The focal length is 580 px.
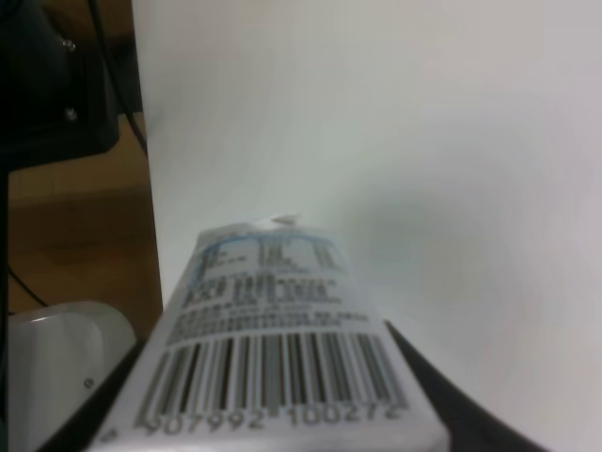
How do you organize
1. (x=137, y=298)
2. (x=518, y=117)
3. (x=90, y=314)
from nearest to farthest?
1. (x=518, y=117)
2. (x=90, y=314)
3. (x=137, y=298)

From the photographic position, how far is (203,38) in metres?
0.513

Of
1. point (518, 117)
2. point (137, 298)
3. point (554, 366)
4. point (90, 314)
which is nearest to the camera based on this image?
point (554, 366)

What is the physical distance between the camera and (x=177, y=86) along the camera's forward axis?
1.613 ft

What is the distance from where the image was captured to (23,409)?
0.491 m

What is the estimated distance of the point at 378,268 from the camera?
0.404 meters

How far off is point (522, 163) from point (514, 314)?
12.1cm

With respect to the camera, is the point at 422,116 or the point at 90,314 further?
the point at 90,314

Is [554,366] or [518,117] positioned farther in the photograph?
[518,117]

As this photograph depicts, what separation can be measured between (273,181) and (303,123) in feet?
0.191

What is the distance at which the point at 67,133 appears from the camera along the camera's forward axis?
0.466 metres

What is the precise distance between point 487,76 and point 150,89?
28.0 cm

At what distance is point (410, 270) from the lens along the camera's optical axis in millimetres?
402

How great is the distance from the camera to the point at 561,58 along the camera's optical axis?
477 millimetres

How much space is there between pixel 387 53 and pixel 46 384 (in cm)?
41.1

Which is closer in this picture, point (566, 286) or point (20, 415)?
point (566, 286)

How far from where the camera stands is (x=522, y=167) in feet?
1.419

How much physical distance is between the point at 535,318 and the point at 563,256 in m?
0.051

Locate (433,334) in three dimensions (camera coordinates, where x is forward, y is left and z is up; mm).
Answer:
(380, -83, -64)

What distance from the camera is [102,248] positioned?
1.345 m

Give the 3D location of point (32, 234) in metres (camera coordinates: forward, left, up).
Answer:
(1.365, 0.643, 0.007)

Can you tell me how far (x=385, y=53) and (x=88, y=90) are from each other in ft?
0.817

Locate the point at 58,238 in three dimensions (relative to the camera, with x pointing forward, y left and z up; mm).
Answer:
(1361, 580, -2)
